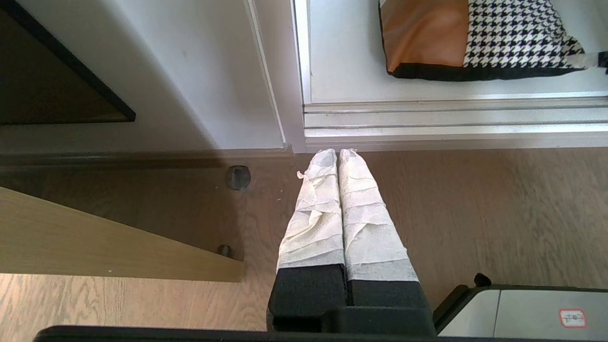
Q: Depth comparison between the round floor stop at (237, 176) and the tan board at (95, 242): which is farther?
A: The more distant is the round floor stop.
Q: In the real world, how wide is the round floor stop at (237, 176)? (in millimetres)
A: Close to 62 mm.
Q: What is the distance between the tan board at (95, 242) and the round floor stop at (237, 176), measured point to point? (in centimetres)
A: Looks like 53.7 cm.
